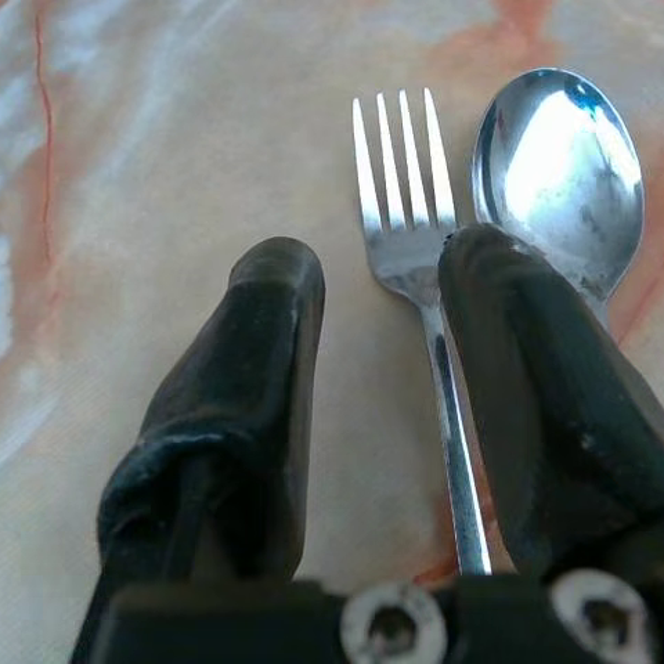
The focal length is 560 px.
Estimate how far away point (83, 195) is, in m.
0.153
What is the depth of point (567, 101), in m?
0.141
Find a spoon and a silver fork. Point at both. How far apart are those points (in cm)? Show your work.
Spoon: at (555, 169), depth ≈ 13.5 cm
Silver fork: at (404, 249), depth ≈ 13.1 cm
Gap in the image plane ≈ 4.2 cm
Depth gap = 13.5 − 13.1 = 0.4 cm
Straight-line distance = √(gap in the image plane² + depth gap²) = √(4.2² + 0.4²) = 4.2 cm
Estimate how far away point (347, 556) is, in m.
0.108
